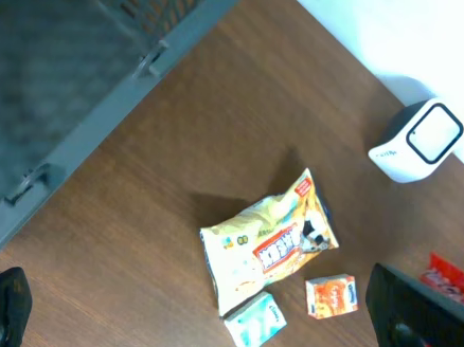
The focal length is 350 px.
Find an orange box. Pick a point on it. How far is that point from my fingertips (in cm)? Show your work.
Where the fingertips would meet: at (198, 285), depth ~ 9.5 cm
Orange box: at (331, 290), depth ~ 52.6 cm
Ahead = object depth - fingertip depth = 52.6 - 9.5 = 43.1 cm
Right of the fingertips ~ 20.0 cm
Down from the fingertips ~ 16.1 cm
Total distance = sqrt(ahead**2 + right**2 + down**2) = sqrt(43.1**2 + 20.0**2 + 16.1**2) = 50.2 cm
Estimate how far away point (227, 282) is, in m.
0.462
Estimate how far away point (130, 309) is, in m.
0.454
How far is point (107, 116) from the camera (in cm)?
20.3
